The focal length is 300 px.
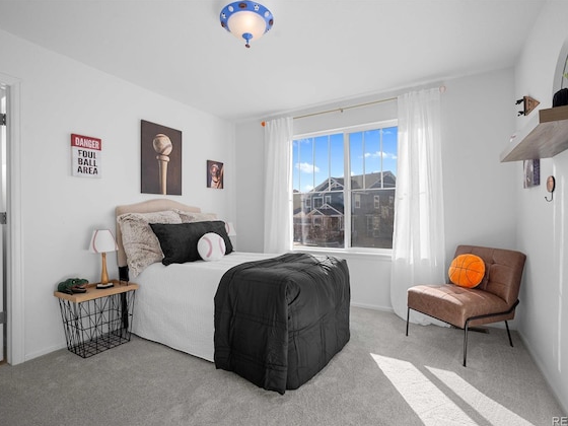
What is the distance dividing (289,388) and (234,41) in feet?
8.69

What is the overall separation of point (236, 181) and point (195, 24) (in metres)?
2.61

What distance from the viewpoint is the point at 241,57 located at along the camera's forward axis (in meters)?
2.78

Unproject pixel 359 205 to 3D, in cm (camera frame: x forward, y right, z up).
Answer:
(385, 97, 10)

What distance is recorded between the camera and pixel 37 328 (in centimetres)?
257

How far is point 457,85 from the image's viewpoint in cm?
314

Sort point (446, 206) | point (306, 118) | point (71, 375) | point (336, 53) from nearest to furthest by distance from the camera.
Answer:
point (71, 375) → point (336, 53) → point (446, 206) → point (306, 118)

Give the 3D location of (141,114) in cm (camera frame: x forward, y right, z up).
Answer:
(344, -158, 110)

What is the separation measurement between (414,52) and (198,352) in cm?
315

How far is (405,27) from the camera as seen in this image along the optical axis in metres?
2.31

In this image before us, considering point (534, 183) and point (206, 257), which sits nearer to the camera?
point (534, 183)

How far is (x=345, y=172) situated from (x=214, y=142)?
6.37 ft

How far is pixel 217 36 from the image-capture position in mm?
2452

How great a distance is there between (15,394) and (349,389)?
217cm

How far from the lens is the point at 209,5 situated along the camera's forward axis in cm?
209

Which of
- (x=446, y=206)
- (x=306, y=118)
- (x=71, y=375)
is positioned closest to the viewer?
(x=71, y=375)

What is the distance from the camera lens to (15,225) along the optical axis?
2454 millimetres

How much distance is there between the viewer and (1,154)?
97.9 inches

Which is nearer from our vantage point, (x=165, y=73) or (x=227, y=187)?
(x=165, y=73)

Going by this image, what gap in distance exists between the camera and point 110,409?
1.84 m

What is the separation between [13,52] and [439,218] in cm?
404

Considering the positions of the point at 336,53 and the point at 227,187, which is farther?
the point at 227,187

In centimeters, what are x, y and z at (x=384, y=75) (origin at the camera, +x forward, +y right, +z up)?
(312, 105, 143)
